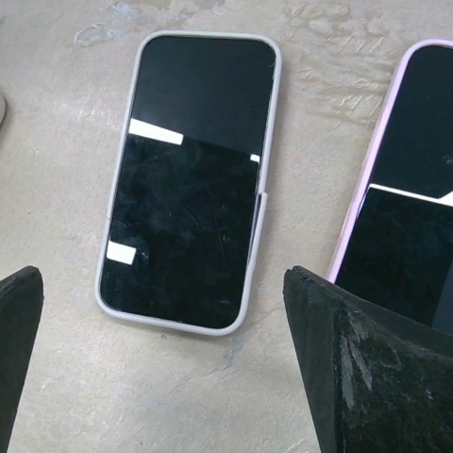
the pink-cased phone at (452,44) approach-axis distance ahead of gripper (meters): 0.10
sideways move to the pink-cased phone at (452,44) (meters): right 0.13
